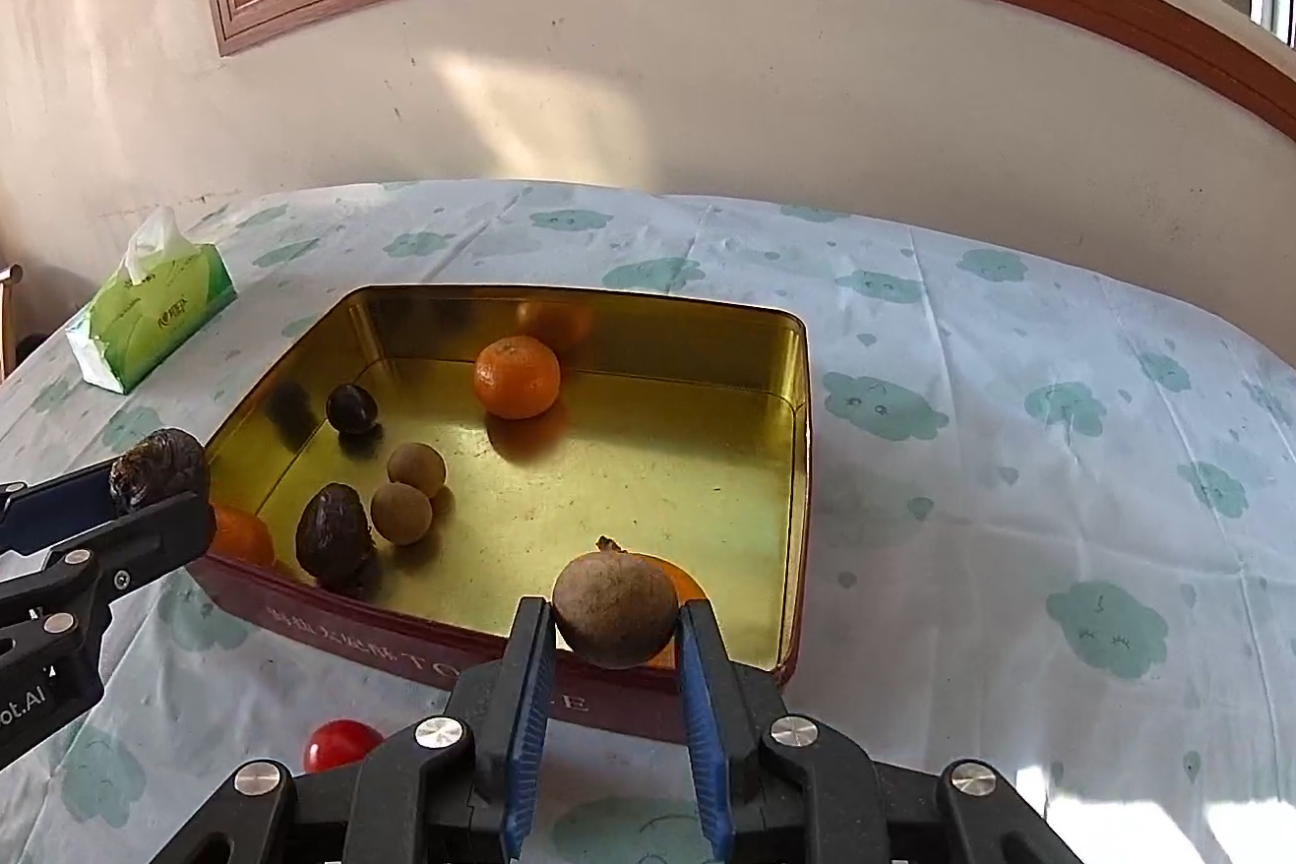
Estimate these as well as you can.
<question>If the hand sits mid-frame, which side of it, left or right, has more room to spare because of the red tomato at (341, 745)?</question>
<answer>right</answer>
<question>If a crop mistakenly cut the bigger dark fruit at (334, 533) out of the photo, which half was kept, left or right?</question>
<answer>right</answer>
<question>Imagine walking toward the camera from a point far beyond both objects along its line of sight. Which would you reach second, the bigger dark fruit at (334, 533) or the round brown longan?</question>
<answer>the round brown longan</answer>
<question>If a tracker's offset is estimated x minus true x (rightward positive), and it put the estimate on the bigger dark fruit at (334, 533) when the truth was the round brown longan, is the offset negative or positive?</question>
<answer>negative</answer>
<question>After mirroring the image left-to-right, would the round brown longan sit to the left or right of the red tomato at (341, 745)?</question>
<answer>left</answer>
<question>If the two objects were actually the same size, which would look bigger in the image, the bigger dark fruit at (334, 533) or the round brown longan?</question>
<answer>the round brown longan</answer>
